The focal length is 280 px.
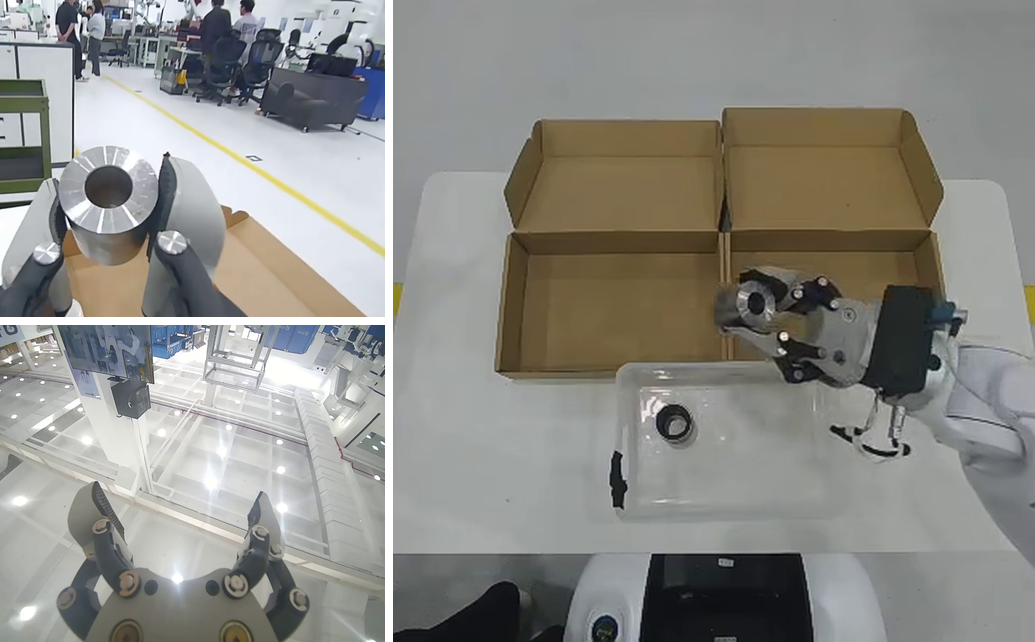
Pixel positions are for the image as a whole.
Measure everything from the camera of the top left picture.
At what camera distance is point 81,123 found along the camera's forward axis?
2.654 m

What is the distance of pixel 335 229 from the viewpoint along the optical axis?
174.5 centimetres

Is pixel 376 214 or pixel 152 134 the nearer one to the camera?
pixel 376 214

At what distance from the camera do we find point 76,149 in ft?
7.109

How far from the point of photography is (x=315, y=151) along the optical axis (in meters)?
2.849

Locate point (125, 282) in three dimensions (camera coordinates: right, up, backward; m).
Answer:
(-0.114, -0.220, -0.470)

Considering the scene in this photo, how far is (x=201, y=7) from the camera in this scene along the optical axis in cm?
567.0

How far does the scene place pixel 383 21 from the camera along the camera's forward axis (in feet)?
15.651

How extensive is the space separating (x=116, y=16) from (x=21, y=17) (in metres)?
1.887

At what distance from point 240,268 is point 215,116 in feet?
9.927

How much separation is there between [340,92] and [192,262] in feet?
11.522

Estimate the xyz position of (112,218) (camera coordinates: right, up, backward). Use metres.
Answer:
(-0.029, -0.023, -0.102)

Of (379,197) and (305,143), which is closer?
(379,197)

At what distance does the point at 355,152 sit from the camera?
116.48 inches

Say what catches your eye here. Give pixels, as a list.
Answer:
- cylinder (109, 210)

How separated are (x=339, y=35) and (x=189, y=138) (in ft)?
6.149

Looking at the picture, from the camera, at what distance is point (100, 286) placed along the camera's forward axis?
0.452 metres

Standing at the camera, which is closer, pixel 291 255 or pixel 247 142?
pixel 291 255
